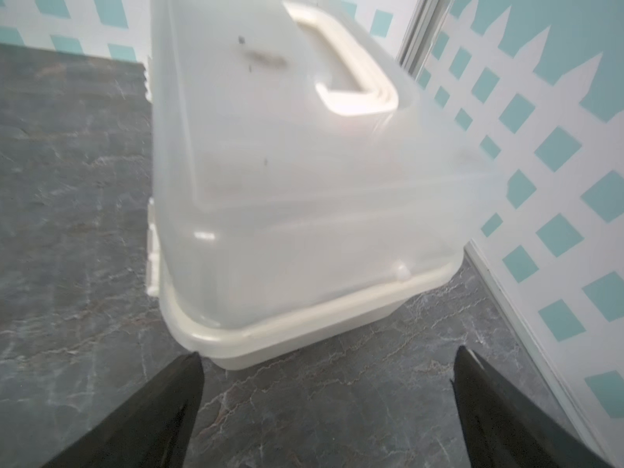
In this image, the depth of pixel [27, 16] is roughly 326 mm.
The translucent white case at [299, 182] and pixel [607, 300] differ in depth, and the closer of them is the translucent white case at [299, 182].
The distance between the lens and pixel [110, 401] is 145 mm.
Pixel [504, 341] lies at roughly 212 mm from the camera.
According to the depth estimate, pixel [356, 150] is 102 mm from the camera.
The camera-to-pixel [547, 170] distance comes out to 253 mm.
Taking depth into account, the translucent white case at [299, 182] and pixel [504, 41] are 359 mm apart.
